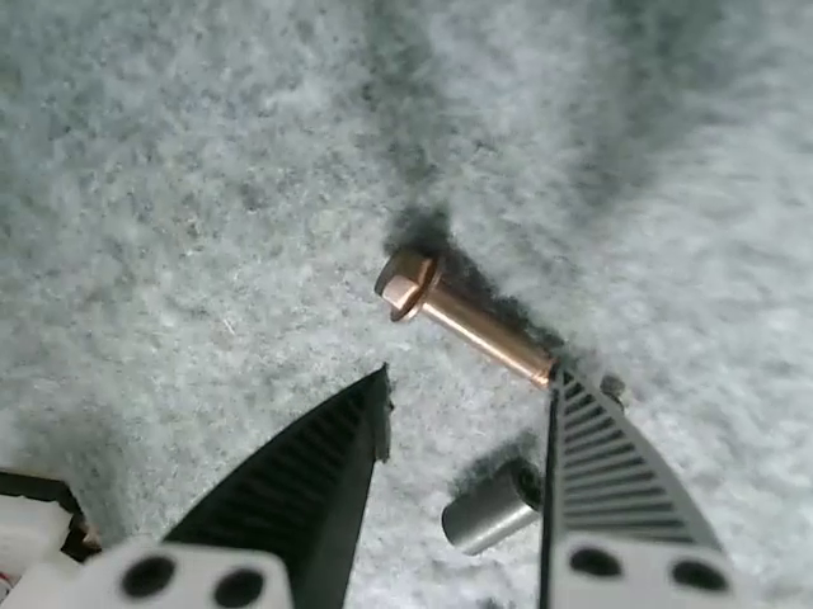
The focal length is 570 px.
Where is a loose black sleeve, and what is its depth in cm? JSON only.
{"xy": [489, 506], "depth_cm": 17.2}
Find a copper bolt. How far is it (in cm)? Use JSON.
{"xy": [464, 317], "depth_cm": 14.4}
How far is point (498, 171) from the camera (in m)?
0.130
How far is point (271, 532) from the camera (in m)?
0.087
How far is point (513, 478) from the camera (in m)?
0.168
